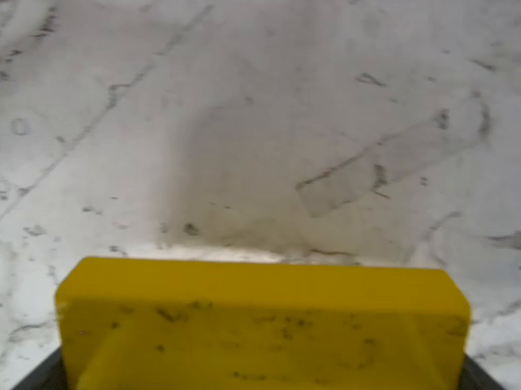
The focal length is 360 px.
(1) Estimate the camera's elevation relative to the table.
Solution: 11.1 cm.
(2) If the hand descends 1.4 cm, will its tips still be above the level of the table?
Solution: Yes.
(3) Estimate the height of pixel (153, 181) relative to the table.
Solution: 0.0 cm.
